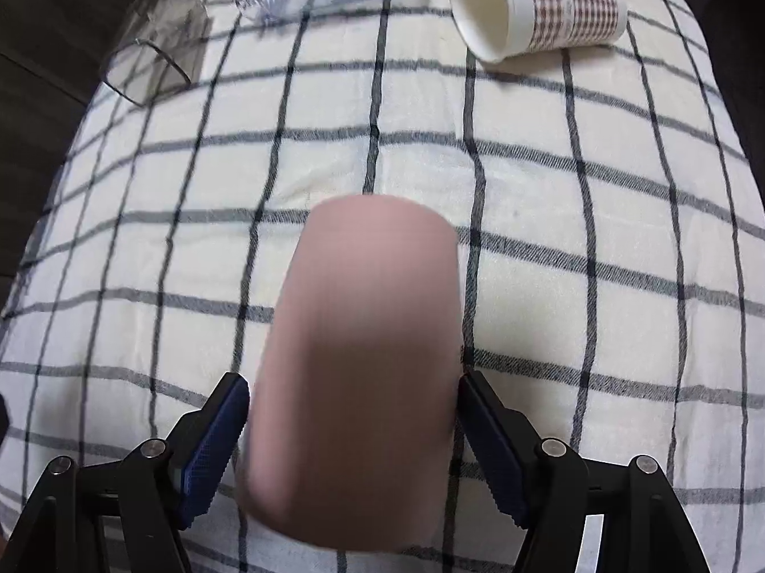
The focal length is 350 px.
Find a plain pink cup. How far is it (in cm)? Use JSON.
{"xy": [351, 418], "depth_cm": 8.8}
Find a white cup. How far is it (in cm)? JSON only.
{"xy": [494, 18], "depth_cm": 13.3}
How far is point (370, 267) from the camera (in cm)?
10.1
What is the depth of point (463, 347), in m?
0.15
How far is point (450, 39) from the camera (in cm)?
17.0
